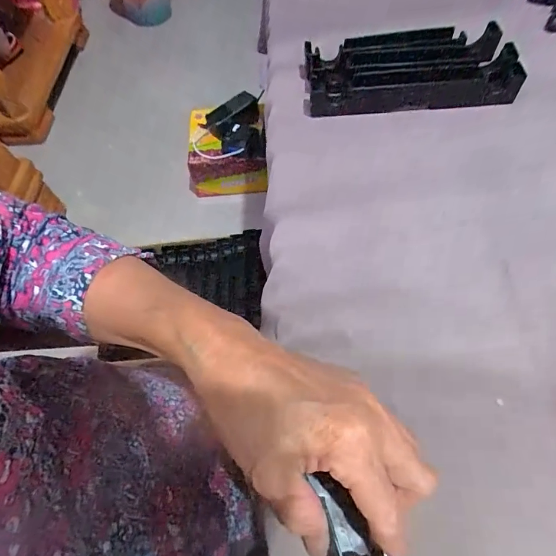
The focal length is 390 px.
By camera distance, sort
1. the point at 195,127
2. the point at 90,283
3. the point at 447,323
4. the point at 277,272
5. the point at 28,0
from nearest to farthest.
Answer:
the point at 90,283
the point at 447,323
the point at 277,272
the point at 195,127
the point at 28,0

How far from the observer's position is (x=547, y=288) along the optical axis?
0.973 feet

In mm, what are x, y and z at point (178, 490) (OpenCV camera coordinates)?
(-73, 156, 288)

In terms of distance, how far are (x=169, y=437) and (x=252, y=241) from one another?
447mm

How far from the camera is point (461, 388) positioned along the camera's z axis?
0.836 ft

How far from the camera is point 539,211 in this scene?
1.098 ft

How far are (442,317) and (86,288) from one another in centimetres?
24.6

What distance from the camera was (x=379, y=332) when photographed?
11.12 inches

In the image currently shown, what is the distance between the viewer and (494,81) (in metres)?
0.384

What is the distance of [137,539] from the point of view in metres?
0.245

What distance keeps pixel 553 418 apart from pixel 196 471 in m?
0.253

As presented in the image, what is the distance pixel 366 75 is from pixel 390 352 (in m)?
0.275

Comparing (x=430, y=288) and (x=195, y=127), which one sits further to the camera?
(x=195, y=127)

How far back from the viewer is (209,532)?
0.289 m

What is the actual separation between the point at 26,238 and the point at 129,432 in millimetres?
159

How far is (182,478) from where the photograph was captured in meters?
0.297

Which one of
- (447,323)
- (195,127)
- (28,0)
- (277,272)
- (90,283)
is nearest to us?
(90,283)

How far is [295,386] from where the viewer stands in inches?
7.53

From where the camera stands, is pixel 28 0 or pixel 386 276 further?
pixel 28 0

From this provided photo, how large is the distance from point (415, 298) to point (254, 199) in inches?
32.23

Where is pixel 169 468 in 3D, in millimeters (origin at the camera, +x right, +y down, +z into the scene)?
(-82, 143, 294)

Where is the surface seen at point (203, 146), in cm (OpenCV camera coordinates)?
(-20.3, -36.2, 107.6)

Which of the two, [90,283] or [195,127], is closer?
[90,283]
